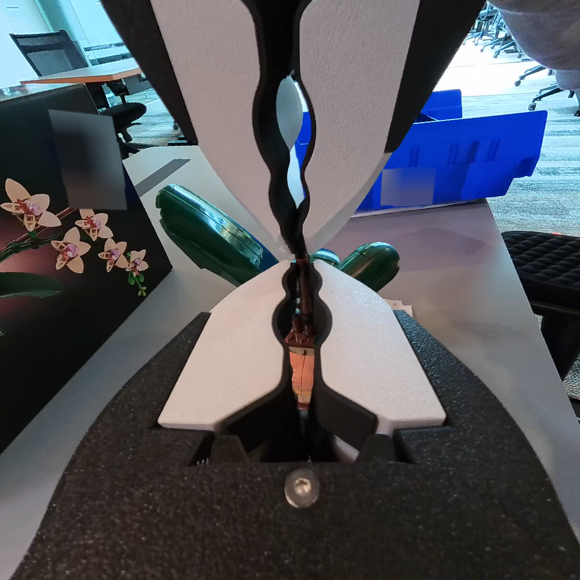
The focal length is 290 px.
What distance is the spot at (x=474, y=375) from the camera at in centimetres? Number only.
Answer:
7.2
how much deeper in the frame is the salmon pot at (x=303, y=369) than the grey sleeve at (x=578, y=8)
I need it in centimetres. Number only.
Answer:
10.3
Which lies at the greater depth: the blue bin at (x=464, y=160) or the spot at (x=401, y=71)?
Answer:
blue bin at (x=464, y=160)
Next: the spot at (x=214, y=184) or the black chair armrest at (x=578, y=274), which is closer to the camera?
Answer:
black chair armrest at (x=578, y=274)
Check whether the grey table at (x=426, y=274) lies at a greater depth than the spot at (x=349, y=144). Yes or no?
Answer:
Yes
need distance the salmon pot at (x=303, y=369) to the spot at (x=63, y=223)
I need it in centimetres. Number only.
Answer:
21.9
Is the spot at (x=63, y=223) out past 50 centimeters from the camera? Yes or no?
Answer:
No
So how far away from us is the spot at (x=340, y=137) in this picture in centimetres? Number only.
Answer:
8.3
